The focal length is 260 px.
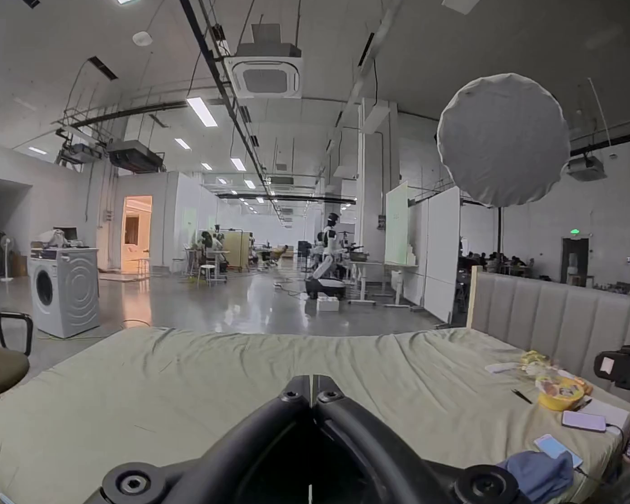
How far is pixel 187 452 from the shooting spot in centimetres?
38.8

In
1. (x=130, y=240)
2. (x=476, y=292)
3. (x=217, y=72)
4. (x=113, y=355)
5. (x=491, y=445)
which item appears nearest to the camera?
(x=491, y=445)

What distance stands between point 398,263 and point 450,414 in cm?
392.2

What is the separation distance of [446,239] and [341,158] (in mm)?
5461

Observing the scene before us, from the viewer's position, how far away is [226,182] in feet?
26.557

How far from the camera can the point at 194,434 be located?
0.452 metres

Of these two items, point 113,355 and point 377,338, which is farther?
point 377,338

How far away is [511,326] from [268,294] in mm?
4362

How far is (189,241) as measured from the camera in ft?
24.015

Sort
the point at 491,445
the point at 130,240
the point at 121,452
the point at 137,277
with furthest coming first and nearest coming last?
the point at 130,240, the point at 137,277, the point at 491,445, the point at 121,452

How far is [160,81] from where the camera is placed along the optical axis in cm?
493.3

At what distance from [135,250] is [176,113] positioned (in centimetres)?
427.3

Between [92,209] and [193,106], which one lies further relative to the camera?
[92,209]

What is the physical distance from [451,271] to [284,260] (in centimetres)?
573.0

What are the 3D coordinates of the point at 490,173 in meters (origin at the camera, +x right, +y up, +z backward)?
(1.045, 0.482, -1.267)

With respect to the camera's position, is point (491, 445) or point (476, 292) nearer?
point (491, 445)

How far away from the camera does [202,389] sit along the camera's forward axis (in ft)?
2.142

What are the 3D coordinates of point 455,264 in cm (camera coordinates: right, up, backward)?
(171.3, -13.5, -284.7)

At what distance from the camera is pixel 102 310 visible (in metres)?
2.673

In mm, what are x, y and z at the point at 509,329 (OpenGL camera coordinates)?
(998, -383, -1032)

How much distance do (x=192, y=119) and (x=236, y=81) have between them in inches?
182.19

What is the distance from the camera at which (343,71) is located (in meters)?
5.227

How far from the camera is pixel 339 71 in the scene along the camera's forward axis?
525.6 centimetres
